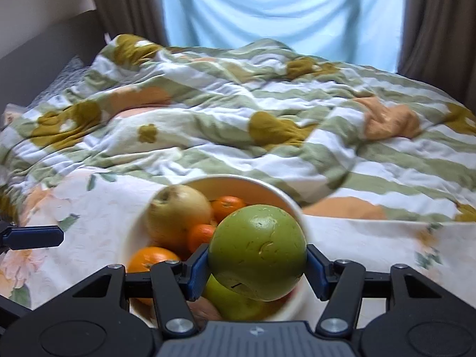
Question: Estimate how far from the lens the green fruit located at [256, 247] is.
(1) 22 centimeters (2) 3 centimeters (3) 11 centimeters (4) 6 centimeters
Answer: 3

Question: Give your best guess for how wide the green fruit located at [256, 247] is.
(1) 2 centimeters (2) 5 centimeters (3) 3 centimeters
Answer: 2

